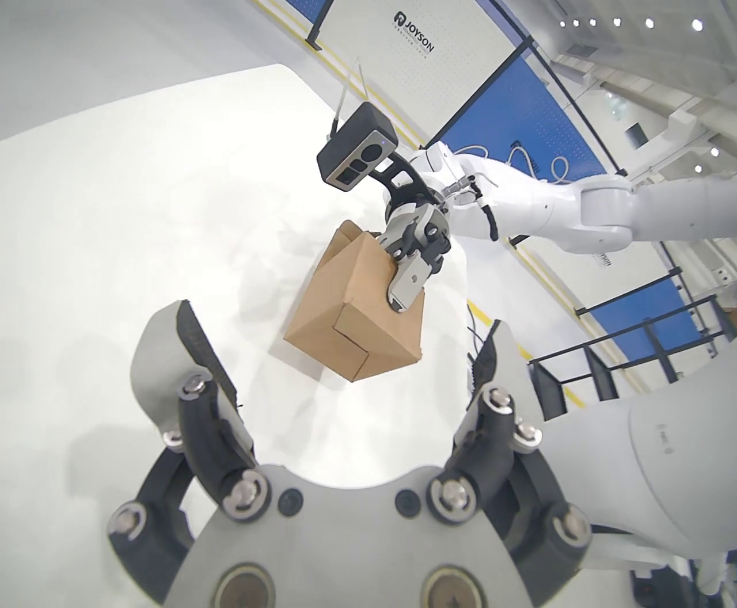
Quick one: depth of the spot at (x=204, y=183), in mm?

about 298 millimeters

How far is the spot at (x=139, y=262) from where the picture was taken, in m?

about 0.222 meters

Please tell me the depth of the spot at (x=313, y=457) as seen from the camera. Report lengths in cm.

about 24.2 centimeters

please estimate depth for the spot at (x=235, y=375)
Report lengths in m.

about 0.233 meters

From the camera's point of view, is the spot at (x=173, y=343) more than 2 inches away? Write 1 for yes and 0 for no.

1

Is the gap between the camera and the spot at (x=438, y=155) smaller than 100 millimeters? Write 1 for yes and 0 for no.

0

